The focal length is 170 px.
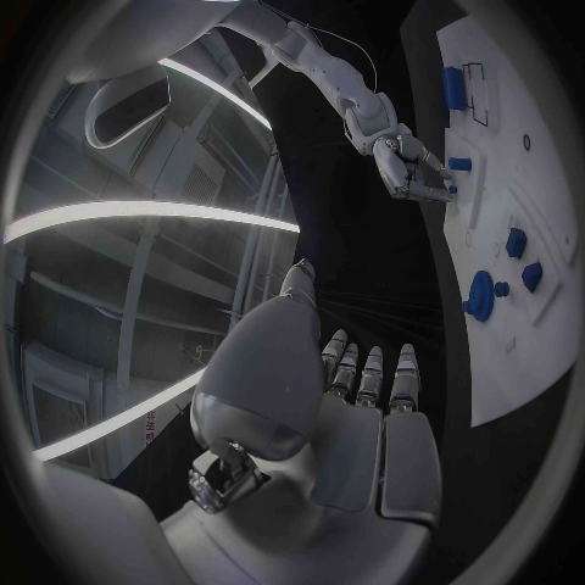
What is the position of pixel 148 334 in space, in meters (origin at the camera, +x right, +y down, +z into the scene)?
(-2.022, 0.453, 1.712)

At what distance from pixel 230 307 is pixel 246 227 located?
110.3cm

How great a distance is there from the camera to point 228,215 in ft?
5.546

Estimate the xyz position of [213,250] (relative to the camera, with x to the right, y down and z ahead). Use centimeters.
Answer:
(-121.9, -52.5, 228.3)

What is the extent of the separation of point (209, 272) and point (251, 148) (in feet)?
6.492

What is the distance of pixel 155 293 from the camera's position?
1753mm

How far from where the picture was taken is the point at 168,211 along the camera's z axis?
118.8 cm

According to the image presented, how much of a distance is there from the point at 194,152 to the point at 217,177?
525mm

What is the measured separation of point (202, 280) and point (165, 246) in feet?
2.203

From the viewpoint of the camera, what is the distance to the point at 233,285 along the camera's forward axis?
2.536 m

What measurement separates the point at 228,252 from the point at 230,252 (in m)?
0.042

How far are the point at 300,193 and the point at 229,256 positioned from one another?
1.454 metres

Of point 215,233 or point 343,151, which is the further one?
point 215,233

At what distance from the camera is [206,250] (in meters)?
2.204

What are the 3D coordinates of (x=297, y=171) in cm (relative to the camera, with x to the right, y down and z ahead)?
(3.6, -98.6, 147.7)

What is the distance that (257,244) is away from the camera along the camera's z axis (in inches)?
96.96

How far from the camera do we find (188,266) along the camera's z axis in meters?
2.022

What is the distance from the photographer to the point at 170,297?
1917mm

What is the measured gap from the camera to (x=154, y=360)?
1691 mm

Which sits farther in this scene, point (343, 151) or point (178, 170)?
point (178, 170)

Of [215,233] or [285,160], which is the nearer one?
[285,160]
